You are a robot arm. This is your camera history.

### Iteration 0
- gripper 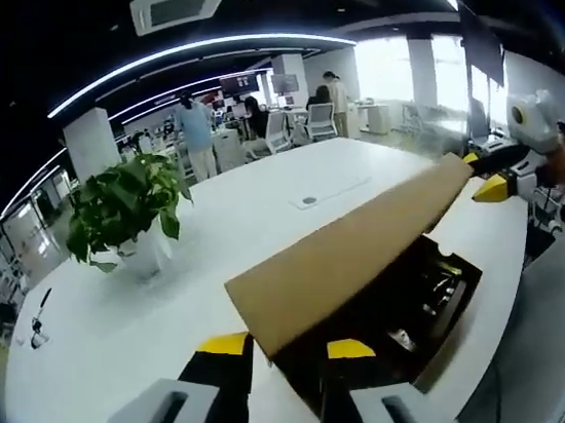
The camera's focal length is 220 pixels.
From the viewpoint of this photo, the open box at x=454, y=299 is 20.7 centimetres away.

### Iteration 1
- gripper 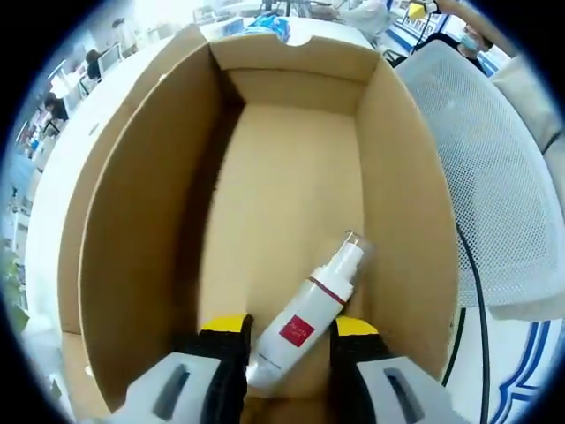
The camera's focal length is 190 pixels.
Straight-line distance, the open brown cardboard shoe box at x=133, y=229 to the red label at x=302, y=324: 11.1 centimetres.
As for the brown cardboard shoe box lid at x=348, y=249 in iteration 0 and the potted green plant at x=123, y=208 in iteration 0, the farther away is the potted green plant.
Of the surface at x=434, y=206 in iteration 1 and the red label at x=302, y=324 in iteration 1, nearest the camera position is the surface at x=434, y=206 in iteration 1.
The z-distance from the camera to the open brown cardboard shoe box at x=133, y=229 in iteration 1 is 7.6 centimetres.
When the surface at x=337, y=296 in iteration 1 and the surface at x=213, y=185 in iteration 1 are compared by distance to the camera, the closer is the surface at x=337, y=296 in iteration 1.
